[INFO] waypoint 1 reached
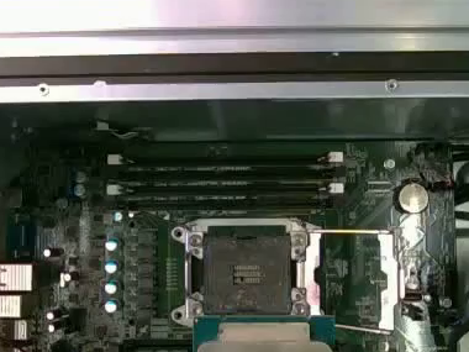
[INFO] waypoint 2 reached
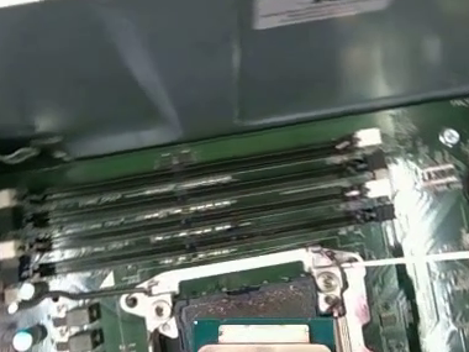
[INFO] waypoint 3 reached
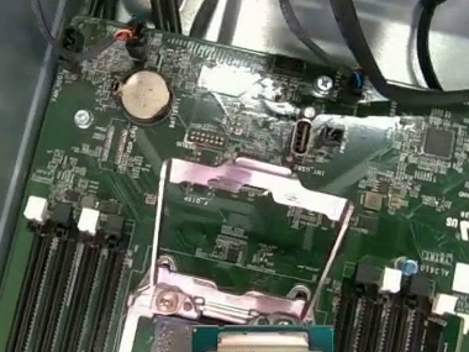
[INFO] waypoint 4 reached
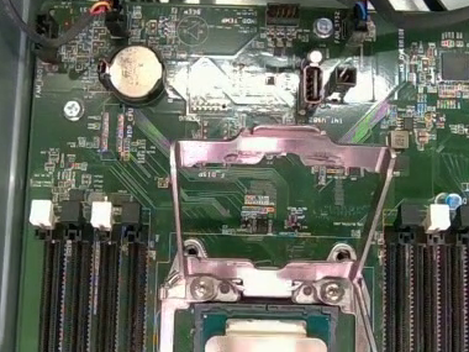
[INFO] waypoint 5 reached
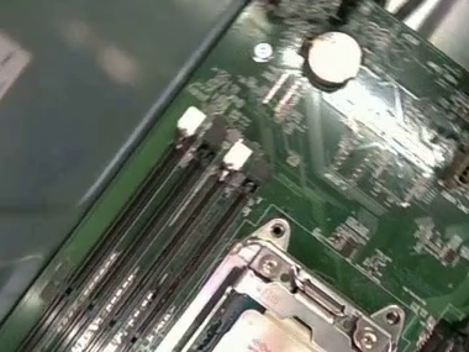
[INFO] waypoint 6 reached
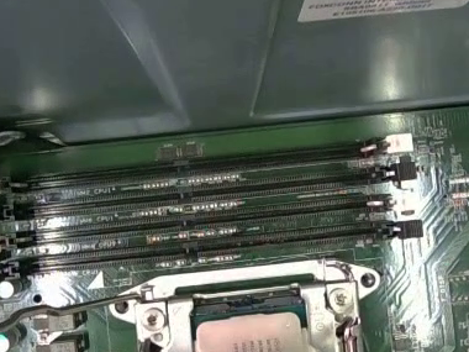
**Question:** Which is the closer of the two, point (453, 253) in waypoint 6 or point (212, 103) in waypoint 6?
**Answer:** Point (212, 103) in waypoint 6 is in front.

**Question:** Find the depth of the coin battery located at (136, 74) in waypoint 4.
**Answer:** The depth is 18.3 cm.

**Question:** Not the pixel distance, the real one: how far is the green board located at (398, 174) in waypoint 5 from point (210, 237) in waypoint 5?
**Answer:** Around 7.7 cm.

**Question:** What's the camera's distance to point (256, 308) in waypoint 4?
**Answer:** Close to 17.2 cm.

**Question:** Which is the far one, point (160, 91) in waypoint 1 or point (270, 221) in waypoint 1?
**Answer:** The farther one is point (270, 221) in waypoint 1.

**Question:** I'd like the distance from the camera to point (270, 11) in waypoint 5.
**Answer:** The depth is 19.5 cm.

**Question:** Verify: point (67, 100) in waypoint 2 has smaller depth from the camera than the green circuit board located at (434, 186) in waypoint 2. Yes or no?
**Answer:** Yes

